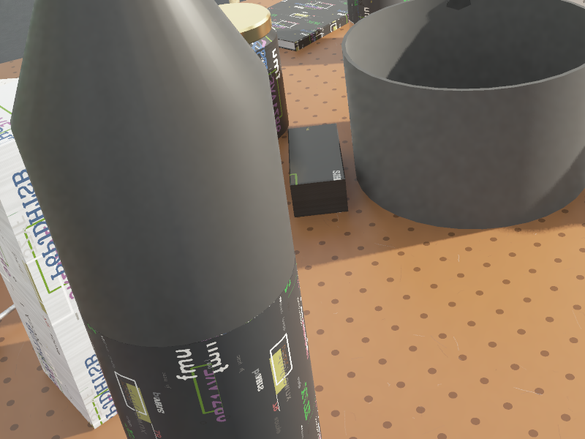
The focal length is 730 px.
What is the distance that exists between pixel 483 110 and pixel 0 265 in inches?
12.59

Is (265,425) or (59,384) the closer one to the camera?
(265,425)

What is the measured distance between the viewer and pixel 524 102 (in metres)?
0.49

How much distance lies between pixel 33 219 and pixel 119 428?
14.7 cm

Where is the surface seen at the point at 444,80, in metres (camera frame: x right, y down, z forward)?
(0.142, -0.130, 0.685)

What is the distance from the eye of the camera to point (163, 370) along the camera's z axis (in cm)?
26.5

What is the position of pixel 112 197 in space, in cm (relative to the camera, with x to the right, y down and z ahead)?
(-5.5, -0.7, 22.3)

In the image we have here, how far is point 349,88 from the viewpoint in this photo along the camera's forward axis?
56.4 cm

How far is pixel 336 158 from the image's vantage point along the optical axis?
1.956ft

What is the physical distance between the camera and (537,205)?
0.54 meters

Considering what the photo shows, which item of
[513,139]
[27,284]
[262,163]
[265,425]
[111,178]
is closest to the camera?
[111,178]

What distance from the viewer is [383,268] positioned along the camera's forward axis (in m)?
0.52

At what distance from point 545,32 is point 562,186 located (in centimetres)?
15.6

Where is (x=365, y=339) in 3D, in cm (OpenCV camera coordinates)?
(4.7, 7.6, 46.8)

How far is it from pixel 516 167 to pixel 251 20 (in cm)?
26.7

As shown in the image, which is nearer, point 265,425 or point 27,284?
point 265,425

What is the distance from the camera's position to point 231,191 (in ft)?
0.77

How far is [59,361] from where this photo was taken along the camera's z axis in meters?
0.42

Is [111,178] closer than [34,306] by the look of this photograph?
Yes

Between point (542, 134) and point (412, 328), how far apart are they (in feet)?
0.54

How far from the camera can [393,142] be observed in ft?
1.76

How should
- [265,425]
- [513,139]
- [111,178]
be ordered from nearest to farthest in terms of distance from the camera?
[111,178] < [265,425] < [513,139]

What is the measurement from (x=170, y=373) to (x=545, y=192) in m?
0.36
